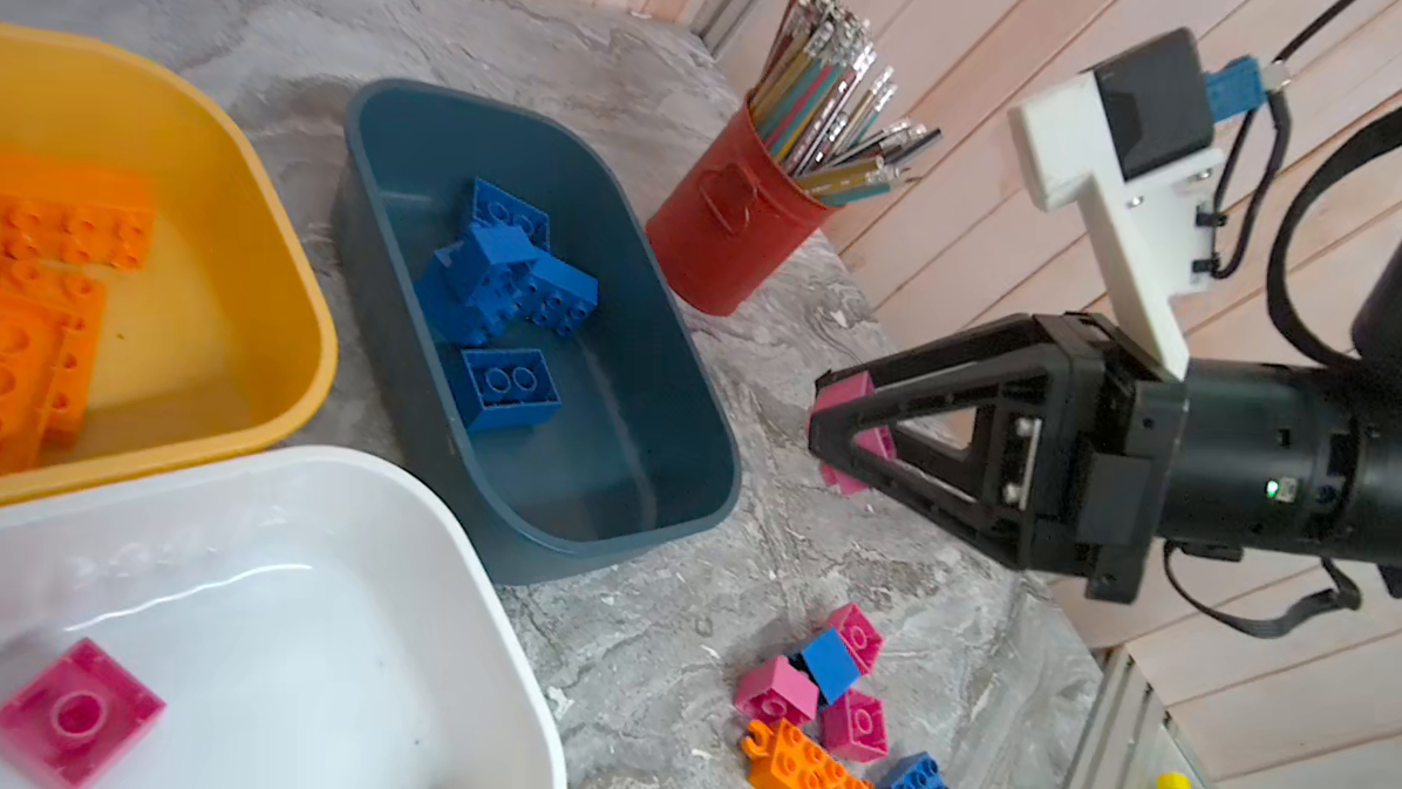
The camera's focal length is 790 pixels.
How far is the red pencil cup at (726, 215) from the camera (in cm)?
52.3
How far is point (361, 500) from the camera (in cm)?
29.3
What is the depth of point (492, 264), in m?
0.37
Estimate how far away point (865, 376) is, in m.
0.30
